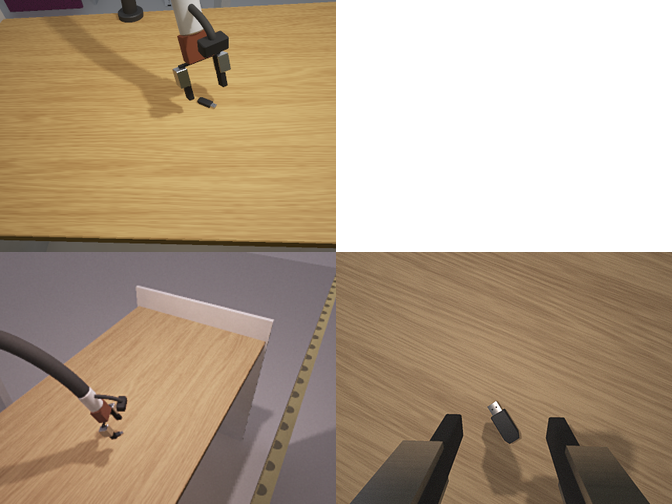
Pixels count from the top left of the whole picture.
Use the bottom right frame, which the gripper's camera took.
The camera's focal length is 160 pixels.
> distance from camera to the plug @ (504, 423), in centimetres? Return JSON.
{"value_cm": 17.0}
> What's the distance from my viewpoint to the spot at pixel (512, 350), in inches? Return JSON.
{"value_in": 7.1}
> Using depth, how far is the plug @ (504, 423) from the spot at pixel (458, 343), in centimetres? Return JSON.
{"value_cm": 10.6}
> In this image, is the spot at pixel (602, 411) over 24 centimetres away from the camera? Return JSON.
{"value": false}
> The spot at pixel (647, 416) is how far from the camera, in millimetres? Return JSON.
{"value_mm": 164}
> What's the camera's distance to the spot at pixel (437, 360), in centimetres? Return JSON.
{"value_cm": 18.9}
